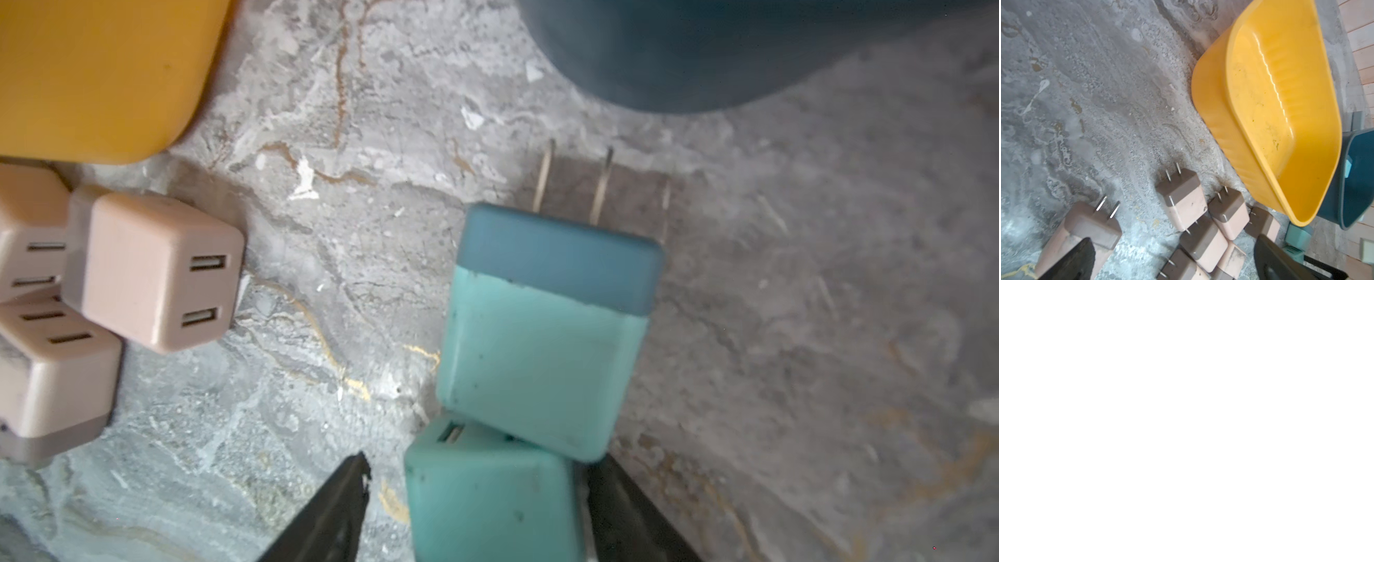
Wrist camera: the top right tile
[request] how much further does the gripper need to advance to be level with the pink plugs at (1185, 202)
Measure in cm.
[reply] 5.5 cm
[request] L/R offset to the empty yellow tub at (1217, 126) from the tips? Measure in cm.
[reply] 4.5 cm right
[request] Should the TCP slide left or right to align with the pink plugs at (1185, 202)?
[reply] right
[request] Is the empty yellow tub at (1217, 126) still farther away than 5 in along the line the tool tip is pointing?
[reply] no
